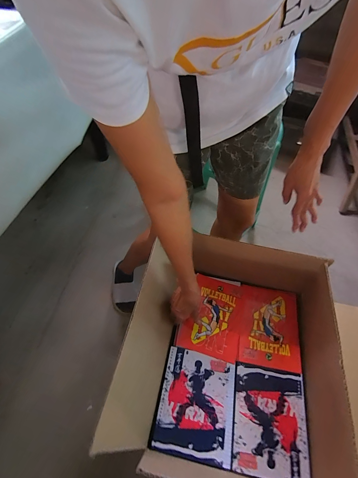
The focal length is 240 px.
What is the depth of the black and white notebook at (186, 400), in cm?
53.4
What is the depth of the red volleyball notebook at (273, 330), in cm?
62.2
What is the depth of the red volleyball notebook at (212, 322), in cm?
64.0
